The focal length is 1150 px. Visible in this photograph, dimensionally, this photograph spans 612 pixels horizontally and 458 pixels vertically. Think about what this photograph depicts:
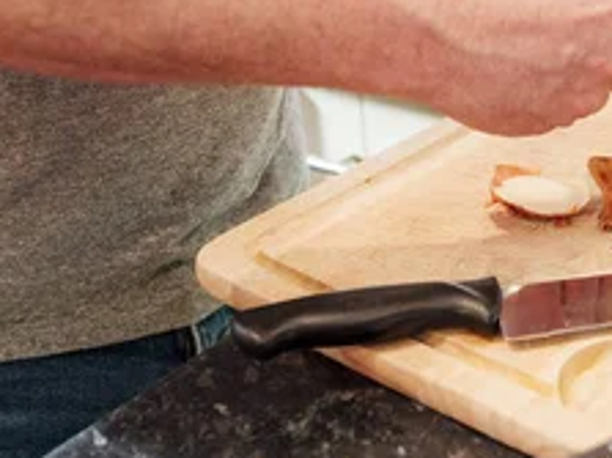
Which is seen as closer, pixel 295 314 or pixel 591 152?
pixel 295 314

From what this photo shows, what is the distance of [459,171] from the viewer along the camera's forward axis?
93 cm

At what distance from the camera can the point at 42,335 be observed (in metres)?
0.89

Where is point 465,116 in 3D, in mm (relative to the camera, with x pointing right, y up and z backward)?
(96, 68, -686)

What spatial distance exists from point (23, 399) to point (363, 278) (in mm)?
281

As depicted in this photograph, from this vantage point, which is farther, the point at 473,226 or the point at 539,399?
the point at 473,226

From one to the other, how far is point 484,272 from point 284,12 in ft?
0.91

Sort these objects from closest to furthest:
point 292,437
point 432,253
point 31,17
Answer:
point 31,17 → point 292,437 → point 432,253

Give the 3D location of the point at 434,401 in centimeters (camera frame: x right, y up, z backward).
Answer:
(8, -10, -69)

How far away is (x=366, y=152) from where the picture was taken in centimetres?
154

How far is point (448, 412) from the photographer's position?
2.24 feet

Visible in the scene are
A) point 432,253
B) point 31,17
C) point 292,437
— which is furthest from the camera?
point 432,253

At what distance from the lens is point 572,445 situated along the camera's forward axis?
0.62m

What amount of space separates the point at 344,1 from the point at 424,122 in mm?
791

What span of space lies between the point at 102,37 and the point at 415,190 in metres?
0.38

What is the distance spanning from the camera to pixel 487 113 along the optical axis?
69cm

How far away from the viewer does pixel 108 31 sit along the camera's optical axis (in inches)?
22.9

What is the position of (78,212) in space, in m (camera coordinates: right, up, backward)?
(-0.16, 0.01, -0.87)

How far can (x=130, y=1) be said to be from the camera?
57 centimetres

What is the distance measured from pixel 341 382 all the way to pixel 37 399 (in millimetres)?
284

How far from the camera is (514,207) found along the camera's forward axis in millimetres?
845

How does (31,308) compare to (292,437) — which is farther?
(31,308)

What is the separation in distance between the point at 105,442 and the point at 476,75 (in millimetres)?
306
